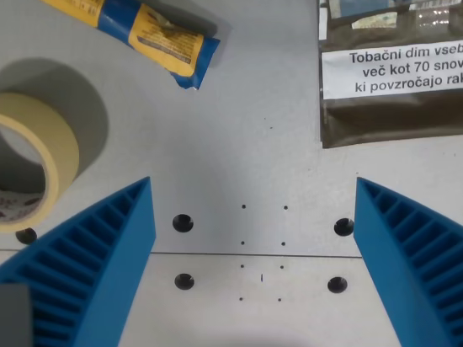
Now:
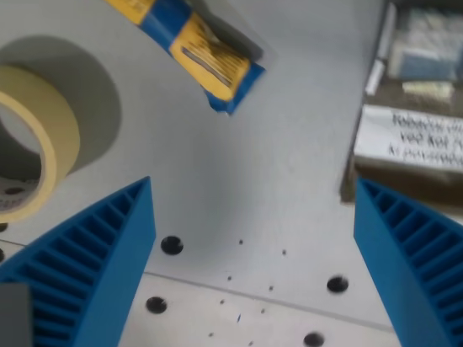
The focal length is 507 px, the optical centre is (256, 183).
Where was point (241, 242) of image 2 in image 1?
[243, 206]
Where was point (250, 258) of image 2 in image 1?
[256, 220]
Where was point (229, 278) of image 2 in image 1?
[242, 242]
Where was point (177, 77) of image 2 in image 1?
[146, 68]
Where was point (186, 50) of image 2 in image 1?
[142, 38]
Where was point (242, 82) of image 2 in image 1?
[201, 56]
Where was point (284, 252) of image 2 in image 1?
[285, 207]
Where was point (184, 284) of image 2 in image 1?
[204, 256]
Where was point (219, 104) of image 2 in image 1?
[185, 81]
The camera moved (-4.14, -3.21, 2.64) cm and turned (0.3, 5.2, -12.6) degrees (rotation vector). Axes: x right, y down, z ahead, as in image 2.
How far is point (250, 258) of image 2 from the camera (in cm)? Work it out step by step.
Same point in image 1: (256, 220)
Lens distortion: small
Without the rotation = (256, 220) rotated by (-0.3, -5.2, 12.6) degrees = (202, 217)
Parallax in x = 202 - 250 = -48 px
Pixels from centre = 202 - 256 = -54 px
Depth = (focal length · move right - pixels from centre · move ahead) / parallax = (507 · (-4.14) - (-54) · 2.64) / (-48) = (-2098.98 - (-142.56)) / (-48) = -1956.42 / (-48) = 40.8 cm
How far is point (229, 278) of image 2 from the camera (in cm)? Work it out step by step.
Same point in image 1: (242, 242)
Lens distortion: small
Without the rotation = (242, 242) rotated by (-0.3, -5.2, 12.6) degrees = (183, 236)
Parallax in x = 183 - 229 = -46 px
Pixels from centre = 183 - 256 = -73 px
Depth = (focal length · move right - pixels from centre · move ahead) / parallax = (507 · (-4.14) - (-73) · 2.64) / (-46) = (-2098.98 - (-192.72)) / (-46) = -1906.26 / (-46) = 41.4 cm
